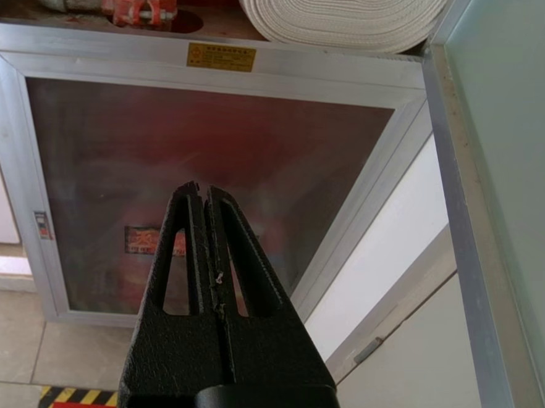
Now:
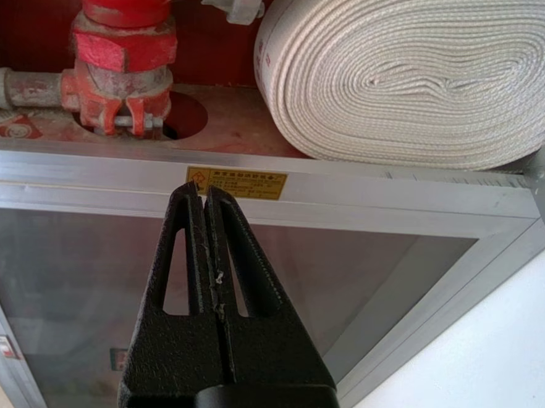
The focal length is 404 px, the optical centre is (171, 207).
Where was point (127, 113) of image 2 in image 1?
[148, 8]
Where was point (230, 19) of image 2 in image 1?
out of view
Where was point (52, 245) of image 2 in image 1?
[90, 115]
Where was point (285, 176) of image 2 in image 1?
[255, 51]
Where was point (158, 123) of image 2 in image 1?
[169, 16]
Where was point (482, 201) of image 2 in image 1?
[391, 74]
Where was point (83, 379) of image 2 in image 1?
[100, 265]
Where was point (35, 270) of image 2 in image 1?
[75, 141]
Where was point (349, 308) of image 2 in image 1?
[309, 182]
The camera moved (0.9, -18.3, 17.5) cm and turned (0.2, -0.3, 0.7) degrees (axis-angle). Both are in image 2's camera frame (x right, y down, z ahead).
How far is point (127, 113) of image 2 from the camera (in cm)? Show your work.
Same point in image 1: (148, 8)
Lens distortion: small
Without the rotation = (148, 8) rotated by (-0.2, 0.3, -0.7) degrees = (148, 10)
Shift in y = 10 - 113 = -103 px
Pixels from centre = 10 - 207 = -197 px
Depth = (focal length × move down - pixels from centre × move ahead) / shift = (404 × (-18.3) - (-197) × 17.5) / (-103) = (-7393.2 - (-3447.5)) / (-103) = -3945.7 / (-103) = 38.3 cm
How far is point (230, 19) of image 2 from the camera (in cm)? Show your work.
Same point in image 1: out of view, so can't triangulate
Estimated depth ≈ 33.4 cm
